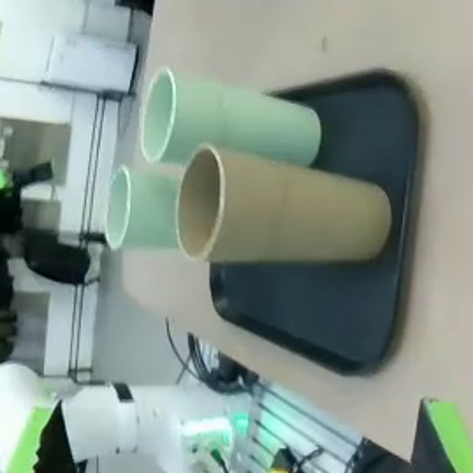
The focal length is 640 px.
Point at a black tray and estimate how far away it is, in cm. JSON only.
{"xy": [326, 312], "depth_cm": 58.0}
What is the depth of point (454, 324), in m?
0.44
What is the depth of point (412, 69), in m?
0.50
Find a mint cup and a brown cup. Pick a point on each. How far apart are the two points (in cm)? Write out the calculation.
Mint cup: at (185, 113), depth: about 53.1 cm
Brown cup: at (248, 210), depth: about 44.0 cm
Difference in the image plane: about 10.0 cm
Depth difference = 53.1 - 44.0 = 9.1 cm
Straight-line distance = sqrt(difference in the image plane^2 + depth difference^2) = sqrt(10.0^2 + 9.1^2) = 13.5 cm
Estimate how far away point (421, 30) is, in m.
0.49
